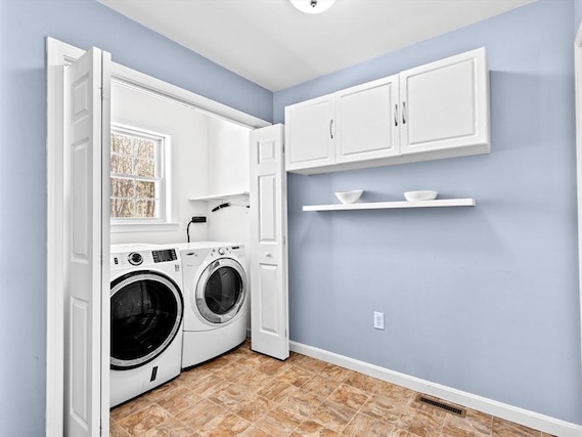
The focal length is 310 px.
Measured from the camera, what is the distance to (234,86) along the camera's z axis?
9.07 feet

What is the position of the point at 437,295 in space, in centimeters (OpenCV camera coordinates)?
(103, 54, 216)

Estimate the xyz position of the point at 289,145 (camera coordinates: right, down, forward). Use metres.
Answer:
(-0.01, -0.60, 2.61)

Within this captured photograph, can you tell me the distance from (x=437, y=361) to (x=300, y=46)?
248cm

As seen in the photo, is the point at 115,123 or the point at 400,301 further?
the point at 115,123

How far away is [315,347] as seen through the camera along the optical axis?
2807 mm

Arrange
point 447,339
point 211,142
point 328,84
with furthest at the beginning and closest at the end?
point 211,142
point 328,84
point 447,339

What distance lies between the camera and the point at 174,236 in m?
3.52

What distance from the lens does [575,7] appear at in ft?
5.49

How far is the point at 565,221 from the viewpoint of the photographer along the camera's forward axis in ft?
5.61

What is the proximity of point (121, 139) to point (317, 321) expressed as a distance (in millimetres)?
2696

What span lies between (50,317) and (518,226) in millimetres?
2660

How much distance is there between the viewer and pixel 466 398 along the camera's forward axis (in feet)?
6.61

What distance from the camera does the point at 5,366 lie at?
1582mm

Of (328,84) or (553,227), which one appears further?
(328,84)

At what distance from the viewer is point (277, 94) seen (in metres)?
3.14

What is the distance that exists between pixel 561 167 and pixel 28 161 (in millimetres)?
2870

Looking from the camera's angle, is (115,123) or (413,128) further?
(115,123)

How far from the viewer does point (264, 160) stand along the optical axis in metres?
2.90

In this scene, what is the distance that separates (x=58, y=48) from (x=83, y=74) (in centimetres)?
35

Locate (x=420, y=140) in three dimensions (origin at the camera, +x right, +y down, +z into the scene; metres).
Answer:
(0.82, -0.49, 1.94)

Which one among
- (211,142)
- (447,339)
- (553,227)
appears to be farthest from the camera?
(211,142)

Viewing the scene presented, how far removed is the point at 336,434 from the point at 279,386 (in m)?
0.64
